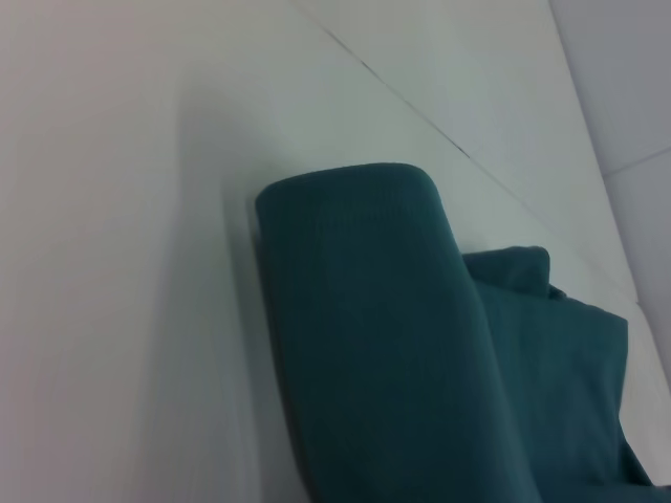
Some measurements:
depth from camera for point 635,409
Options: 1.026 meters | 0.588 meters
0.588 meters
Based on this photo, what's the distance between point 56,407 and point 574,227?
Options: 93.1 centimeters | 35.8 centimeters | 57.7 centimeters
57.7 centimeters
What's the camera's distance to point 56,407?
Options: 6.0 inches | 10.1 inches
6.0 inches
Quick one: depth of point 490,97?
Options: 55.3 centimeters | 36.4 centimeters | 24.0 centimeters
55.3 centimeters
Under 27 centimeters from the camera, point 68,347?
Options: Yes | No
Yes
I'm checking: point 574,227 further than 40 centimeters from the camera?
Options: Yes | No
Yes
